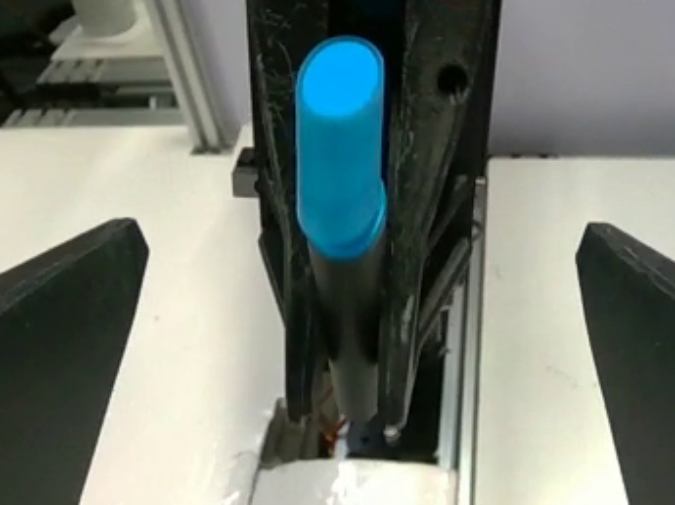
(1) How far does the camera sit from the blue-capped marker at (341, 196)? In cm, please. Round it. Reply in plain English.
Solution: Roughly 14 cm.
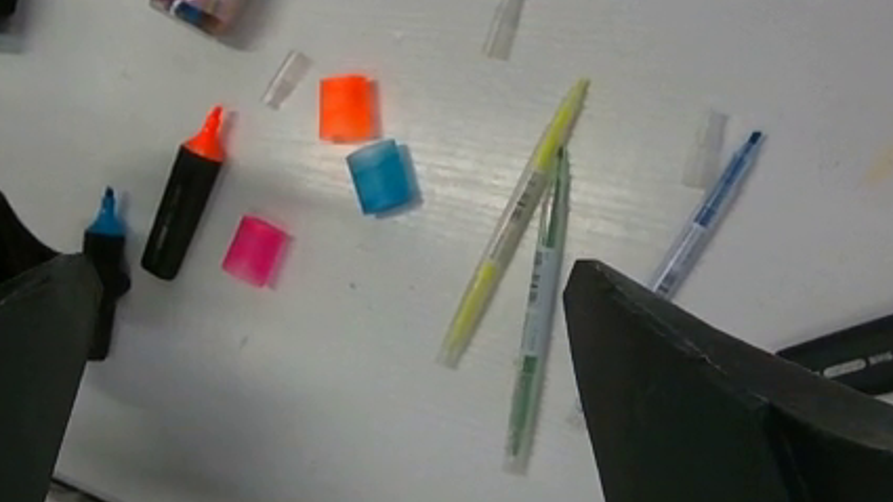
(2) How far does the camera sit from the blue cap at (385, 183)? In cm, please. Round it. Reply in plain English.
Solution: Roughly 40 cm.
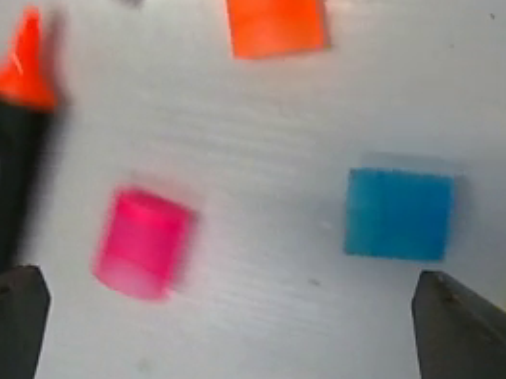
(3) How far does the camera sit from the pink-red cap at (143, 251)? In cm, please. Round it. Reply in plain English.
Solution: Roughly 25 cm.
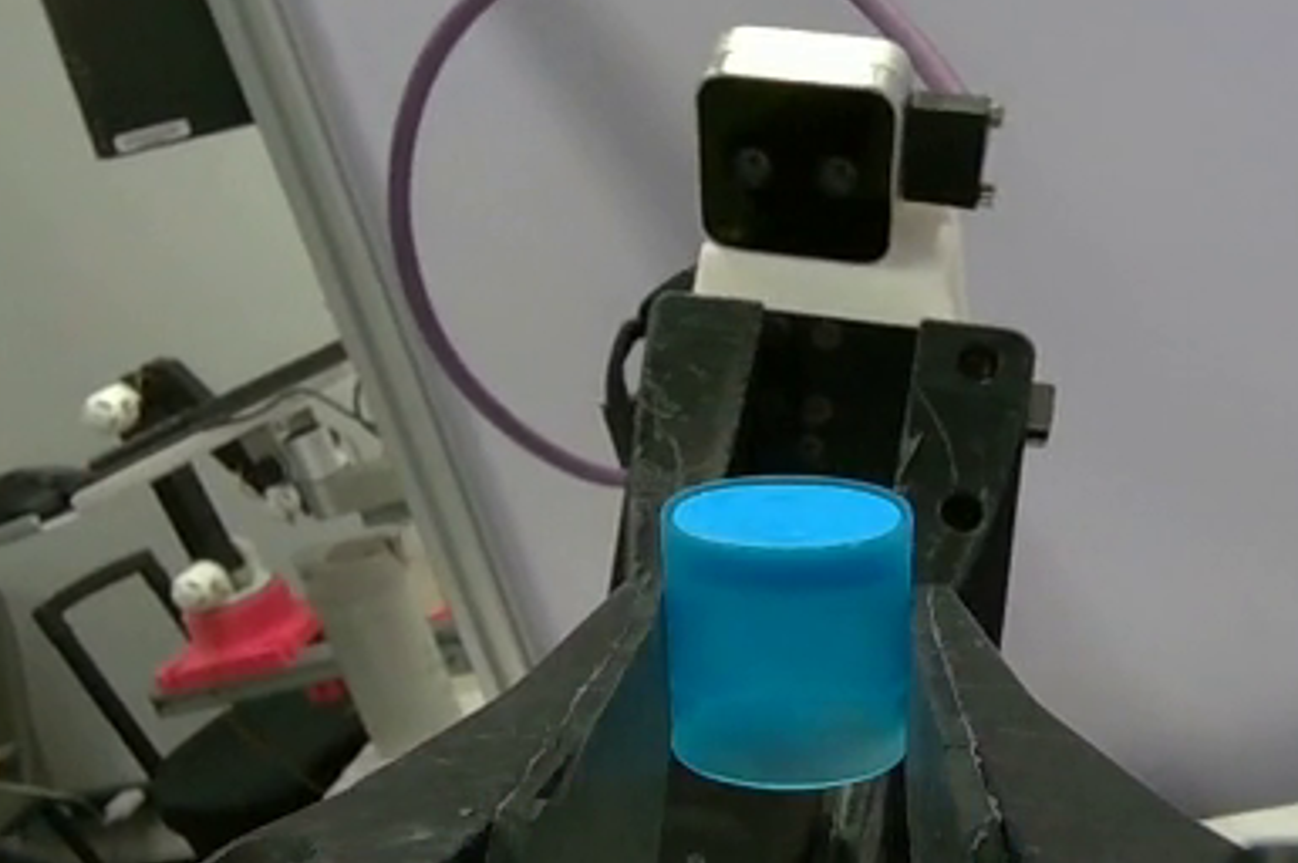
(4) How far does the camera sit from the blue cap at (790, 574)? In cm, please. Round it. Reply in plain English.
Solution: Roughly 12 cm.
